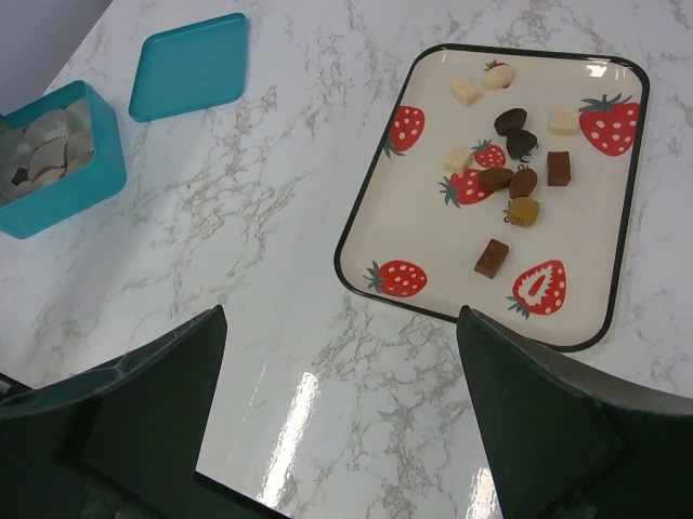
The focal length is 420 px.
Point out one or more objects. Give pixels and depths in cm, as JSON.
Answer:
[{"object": "strawberry-print tray", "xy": [433, 234], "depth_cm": 45.1}, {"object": "teal box", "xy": [61, 183], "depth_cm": 53.4}, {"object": "teal lid", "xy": [191, 65], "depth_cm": 65.9}]

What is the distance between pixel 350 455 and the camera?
0.38 meters

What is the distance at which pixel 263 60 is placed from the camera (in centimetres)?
62.9

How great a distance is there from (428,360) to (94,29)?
83.0 cm

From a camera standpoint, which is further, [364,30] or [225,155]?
[364,30]

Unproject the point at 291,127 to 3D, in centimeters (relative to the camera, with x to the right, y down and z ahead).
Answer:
(-7.0, -17.8, 56.3)

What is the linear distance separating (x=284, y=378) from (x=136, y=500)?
1.145 ft

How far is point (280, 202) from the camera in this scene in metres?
0.52

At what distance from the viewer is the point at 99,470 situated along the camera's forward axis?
73 millimetres

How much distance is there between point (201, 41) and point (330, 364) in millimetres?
566

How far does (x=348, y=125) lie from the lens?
0.54 m

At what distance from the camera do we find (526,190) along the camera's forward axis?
16.98 inches

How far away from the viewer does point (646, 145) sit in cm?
44.2

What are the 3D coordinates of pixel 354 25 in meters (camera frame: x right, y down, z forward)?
(0.015, -0.345, 0.616)

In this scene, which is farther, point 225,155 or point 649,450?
point 225,155

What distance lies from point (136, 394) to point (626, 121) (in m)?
0.53

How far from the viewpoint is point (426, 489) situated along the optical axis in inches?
14.19

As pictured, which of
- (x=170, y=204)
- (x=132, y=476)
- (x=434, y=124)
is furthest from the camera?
(x=170, y=204)
